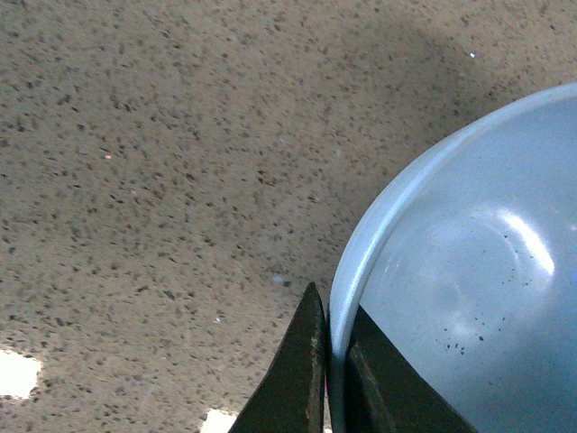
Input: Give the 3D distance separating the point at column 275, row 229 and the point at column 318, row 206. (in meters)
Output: 0.021 m
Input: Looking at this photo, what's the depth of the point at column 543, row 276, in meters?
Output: 0.136 m
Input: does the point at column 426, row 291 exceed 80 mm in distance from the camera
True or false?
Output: True
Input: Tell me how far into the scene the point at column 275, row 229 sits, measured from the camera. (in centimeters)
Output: 14.8 cm
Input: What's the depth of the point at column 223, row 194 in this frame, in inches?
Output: 5.7 in
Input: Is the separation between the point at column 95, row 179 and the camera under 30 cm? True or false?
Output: True
